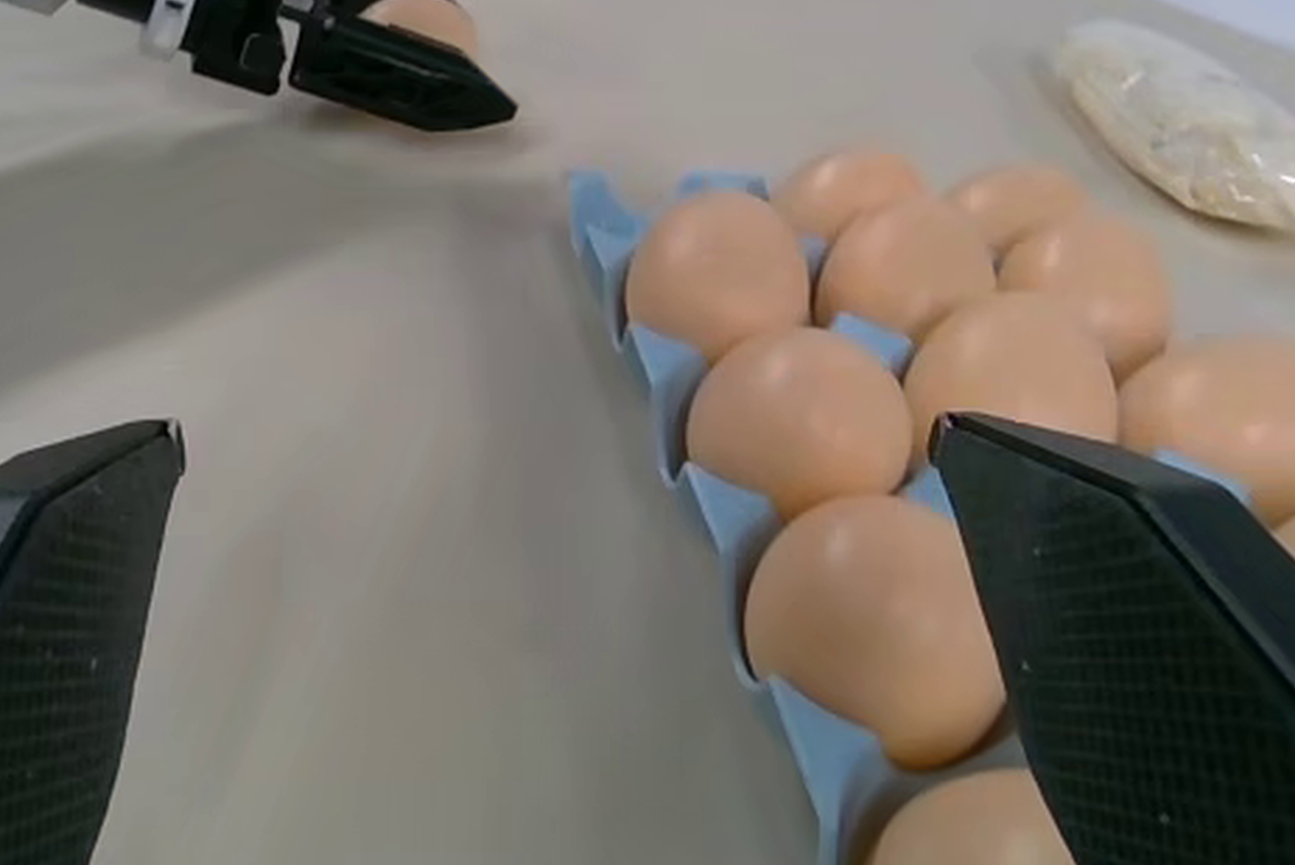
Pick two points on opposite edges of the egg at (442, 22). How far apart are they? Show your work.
True size ≈ 3.4 cm
Opposite edges: (385, 0), (475, 36)
Apparent size = sqrt((475 - 385)^2 + (36 - 0)^2) = 97 px
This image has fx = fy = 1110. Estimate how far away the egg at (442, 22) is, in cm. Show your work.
Depth = focal length * true size / apparent size = 1110 * 3.4 / 97 = 38.9 cm
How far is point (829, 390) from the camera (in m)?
0.204
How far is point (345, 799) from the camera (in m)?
0.188
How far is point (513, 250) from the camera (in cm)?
35.5
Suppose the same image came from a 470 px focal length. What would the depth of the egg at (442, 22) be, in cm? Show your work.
Depth = focal length * true size / apparent size = 470 * 3.4 / 97 = 16.5 cm
